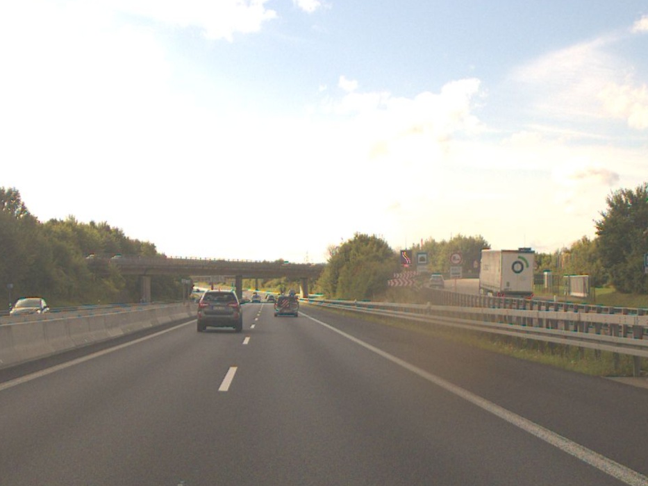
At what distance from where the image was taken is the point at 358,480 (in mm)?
9325

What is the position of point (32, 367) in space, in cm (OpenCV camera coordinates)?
(-600, 245, 2295)

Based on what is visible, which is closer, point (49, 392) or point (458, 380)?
point (49, 392)

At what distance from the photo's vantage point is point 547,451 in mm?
11330

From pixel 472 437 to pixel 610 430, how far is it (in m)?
1.83

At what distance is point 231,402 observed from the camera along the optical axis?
16.0 m

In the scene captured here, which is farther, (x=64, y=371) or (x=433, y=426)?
(x=64, y=371)

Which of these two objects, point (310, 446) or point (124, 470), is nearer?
point (124, 470)

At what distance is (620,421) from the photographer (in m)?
14.1

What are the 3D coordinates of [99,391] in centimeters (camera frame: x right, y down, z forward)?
(-356, 226, 1772)

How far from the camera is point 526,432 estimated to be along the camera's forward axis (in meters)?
12.8

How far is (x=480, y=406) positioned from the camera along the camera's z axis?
52.0 ft

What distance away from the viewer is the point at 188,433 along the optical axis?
12.3m

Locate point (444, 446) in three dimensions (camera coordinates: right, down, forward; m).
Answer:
(1.26, 2.01, 11.60)

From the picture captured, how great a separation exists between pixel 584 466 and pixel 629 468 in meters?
0.40

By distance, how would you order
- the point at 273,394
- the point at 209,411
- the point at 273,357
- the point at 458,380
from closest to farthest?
the point at 209,411, the point at 273,394, the point at 458,380, the point at 273,357

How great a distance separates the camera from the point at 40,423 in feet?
43.2

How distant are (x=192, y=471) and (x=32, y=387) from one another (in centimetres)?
921

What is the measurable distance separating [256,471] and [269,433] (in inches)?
100

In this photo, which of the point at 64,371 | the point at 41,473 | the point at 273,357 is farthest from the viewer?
the point at 273,357

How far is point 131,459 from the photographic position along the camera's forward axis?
10515mm

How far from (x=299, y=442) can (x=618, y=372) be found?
1333 centimetres

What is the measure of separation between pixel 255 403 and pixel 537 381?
21.7 feet
